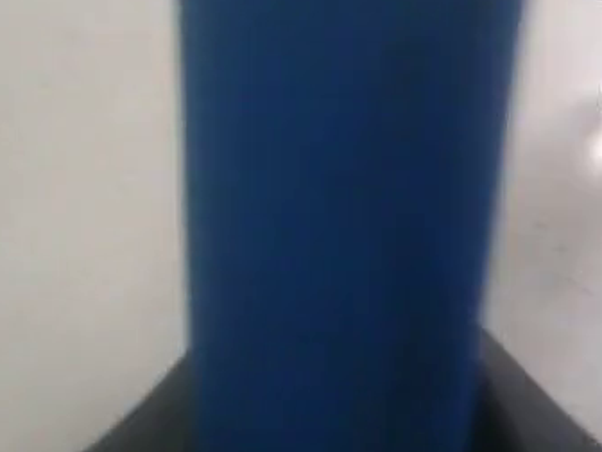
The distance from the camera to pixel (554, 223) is 40.7 centimetres.
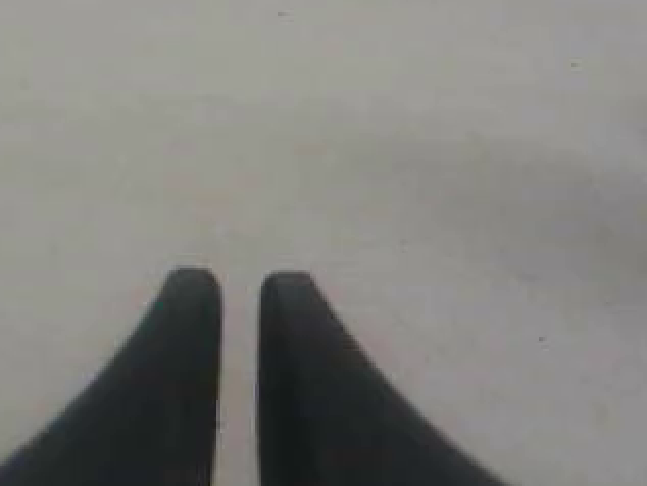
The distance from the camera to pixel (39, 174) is 41.3 centimetres.
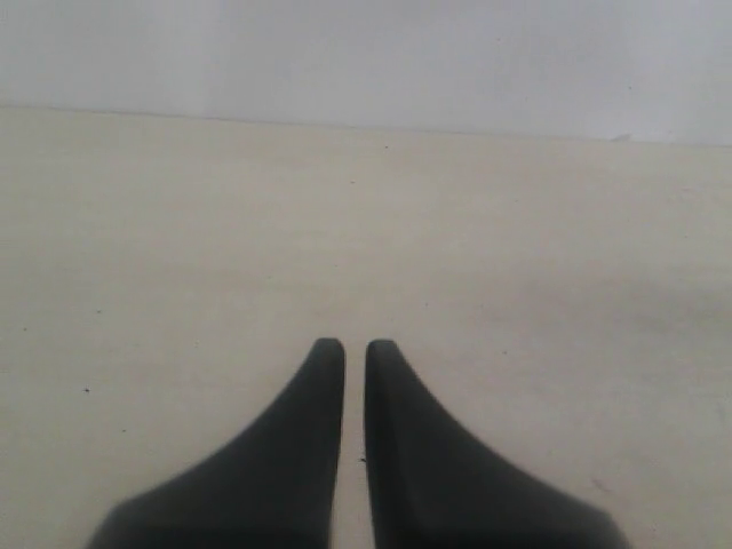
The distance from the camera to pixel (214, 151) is 58.7 centimetres.
